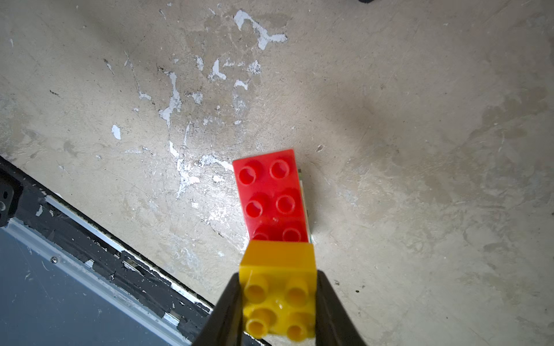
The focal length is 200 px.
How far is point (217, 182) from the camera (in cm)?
24.5
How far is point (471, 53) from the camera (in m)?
0.19
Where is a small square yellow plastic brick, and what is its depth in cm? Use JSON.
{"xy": [278, 272], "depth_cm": 7.9}
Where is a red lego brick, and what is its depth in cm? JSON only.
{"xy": [266, 174], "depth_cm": 9.9}
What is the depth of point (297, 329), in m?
0.08
